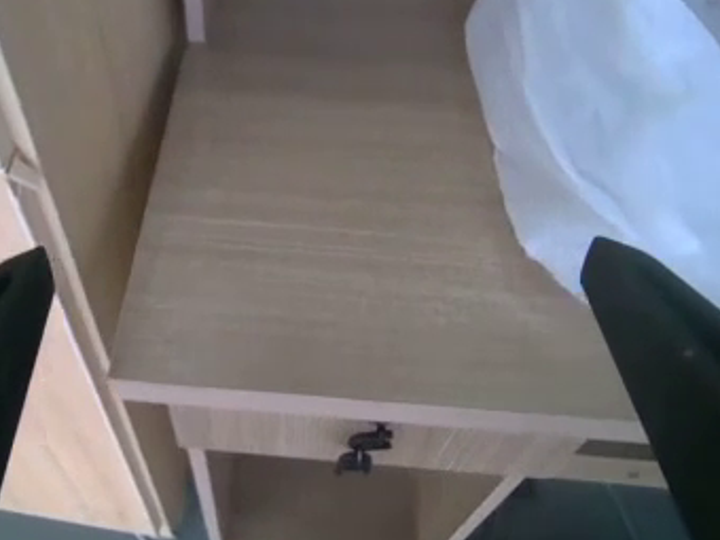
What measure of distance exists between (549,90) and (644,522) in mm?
874

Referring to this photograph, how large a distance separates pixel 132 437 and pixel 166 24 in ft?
1.25

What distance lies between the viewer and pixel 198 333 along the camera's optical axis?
0.42 metres

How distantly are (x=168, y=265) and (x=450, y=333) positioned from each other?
18.4cm

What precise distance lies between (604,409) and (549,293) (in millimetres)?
82

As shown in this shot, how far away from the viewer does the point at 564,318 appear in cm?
46.9

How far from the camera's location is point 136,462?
70.5 cm

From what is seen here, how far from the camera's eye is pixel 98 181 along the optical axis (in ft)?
1.50

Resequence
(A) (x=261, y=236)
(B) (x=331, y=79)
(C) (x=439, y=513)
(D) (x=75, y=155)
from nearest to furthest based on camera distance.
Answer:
1. (D) (x=75, y=155)
2. (A) (x=261, y=236)
3. (B) (x=331, y=79)
4. (C) (x=439, y=513)

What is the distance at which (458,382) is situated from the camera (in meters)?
0.43

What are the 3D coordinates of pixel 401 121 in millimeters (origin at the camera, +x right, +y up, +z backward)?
(29, 113, -558)

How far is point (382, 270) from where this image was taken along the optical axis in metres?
0.47

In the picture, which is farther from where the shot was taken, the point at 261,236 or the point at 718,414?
the point at 261,236

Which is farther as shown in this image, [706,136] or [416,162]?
[416,162]

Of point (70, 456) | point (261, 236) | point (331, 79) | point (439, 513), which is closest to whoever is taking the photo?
point (261, 236)

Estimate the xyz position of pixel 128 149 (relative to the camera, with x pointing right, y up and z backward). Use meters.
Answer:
(-0.172, 0.090, -0.509)

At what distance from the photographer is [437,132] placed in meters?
0.56

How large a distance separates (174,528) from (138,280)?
0.64 meters

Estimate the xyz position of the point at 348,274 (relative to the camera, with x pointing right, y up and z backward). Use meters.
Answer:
(-0.009, -0.003, -0.466)

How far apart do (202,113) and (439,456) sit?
1.021 ft

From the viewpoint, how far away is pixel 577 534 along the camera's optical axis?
109.5cm

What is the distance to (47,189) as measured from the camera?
1.240ft
